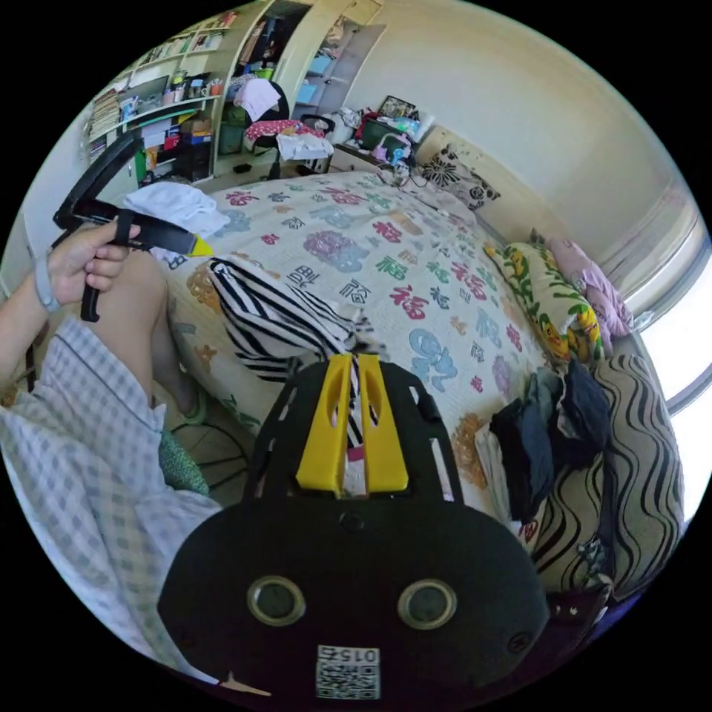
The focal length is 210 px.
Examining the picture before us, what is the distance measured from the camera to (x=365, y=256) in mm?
670

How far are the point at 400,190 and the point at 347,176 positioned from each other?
1.446 feet

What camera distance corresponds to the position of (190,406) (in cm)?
67.8

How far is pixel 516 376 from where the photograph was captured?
2.380ft

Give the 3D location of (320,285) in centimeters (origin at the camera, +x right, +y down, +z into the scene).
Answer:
(-10.3, -20.7, 54.1)

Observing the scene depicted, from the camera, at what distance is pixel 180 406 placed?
0.65m

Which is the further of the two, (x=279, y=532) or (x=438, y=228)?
(x=438, y=228)

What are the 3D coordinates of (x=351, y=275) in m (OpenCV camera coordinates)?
(-0.020, -0.261, 0.599)

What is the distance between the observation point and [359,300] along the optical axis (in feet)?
1.83

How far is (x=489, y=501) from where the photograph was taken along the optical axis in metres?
0.44

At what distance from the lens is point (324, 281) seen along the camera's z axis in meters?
0.55

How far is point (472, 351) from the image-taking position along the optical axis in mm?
654

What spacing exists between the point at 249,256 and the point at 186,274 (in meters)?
0.18

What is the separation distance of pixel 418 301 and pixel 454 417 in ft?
1.25

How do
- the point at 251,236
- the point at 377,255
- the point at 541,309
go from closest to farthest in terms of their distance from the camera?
1. the point at 251,236
2. the point at 377,255
3. the point at 541,309

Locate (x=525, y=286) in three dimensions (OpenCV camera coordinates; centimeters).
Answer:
(114.8, -51.5, 109.7)

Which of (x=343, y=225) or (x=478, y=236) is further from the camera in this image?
(x=478, y=236)

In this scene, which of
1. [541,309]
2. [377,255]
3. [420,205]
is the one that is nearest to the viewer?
[377,255]

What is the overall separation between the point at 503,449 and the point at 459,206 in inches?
76.89

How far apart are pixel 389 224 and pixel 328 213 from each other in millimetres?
302

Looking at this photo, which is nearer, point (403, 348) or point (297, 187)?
point (403, 348)

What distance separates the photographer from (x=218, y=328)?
0.40 metres

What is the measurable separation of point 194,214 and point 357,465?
30.86 inches
